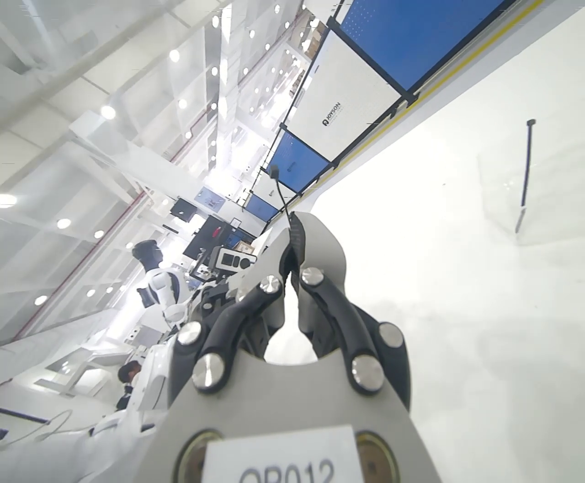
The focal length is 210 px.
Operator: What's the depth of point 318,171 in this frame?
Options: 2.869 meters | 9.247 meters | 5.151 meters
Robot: 2.869 meters
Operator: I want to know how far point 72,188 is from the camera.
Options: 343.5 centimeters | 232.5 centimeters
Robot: 343.5 centimeters
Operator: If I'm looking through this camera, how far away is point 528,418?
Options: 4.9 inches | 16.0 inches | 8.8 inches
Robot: 4.9 inches
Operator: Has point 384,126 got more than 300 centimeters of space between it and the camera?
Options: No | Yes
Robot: No
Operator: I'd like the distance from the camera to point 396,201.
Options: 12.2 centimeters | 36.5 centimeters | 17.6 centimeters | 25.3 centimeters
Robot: 36.5 centimeters
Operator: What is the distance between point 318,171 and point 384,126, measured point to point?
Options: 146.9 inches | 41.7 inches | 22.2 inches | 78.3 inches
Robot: 41.7 inches
